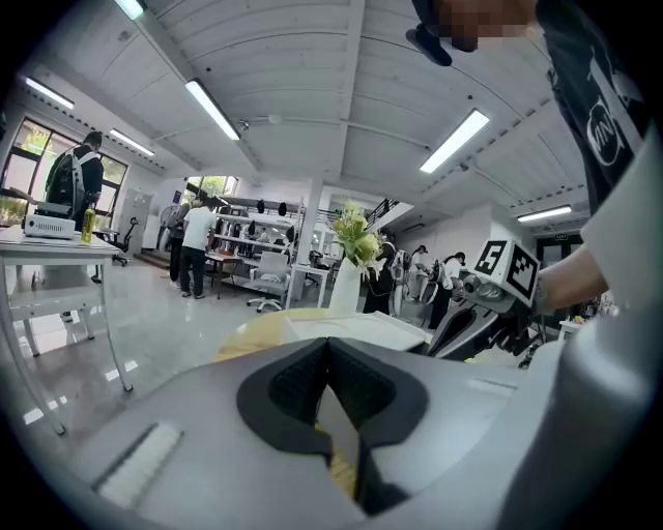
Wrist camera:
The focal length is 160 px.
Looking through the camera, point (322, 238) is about 206 inches away.
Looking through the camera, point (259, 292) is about 122 inches away.
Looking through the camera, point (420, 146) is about 80 inches away.
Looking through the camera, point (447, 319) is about 8 inches away.
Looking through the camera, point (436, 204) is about 145 inches away.
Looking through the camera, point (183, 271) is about 77 inches away.
